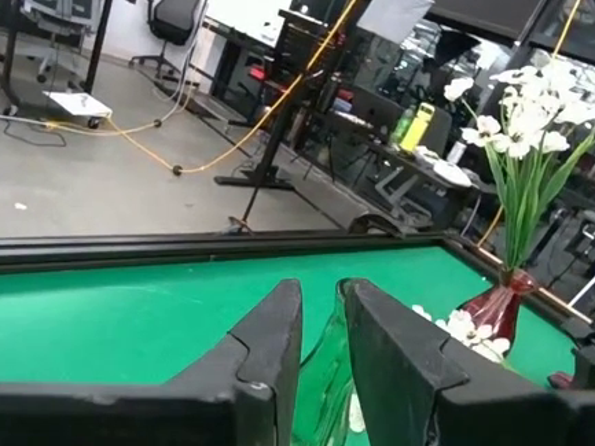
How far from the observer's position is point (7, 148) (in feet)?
6.84

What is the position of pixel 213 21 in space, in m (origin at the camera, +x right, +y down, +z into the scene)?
(-0.787, -1.886, 4.118)

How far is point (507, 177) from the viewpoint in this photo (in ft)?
1.46

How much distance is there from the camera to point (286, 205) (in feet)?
9.81

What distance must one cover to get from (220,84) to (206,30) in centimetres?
52.8

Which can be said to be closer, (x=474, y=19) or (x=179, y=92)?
(x=474, y=19)

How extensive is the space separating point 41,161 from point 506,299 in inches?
88.37

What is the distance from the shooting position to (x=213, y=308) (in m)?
0.37

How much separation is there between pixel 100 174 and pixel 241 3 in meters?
2.38

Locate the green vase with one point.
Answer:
(327, 380)

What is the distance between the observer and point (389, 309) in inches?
3.35

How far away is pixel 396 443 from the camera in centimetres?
7.0

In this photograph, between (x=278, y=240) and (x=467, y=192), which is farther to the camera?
(x=467, y=192)

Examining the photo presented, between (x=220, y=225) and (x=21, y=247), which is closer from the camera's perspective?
(x=21, y=247)

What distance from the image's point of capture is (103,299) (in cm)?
32.2

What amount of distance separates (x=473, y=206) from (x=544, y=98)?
7.096ft

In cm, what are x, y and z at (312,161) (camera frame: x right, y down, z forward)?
(13.0, -55.5, 402.7)

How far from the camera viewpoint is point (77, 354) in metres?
0.27
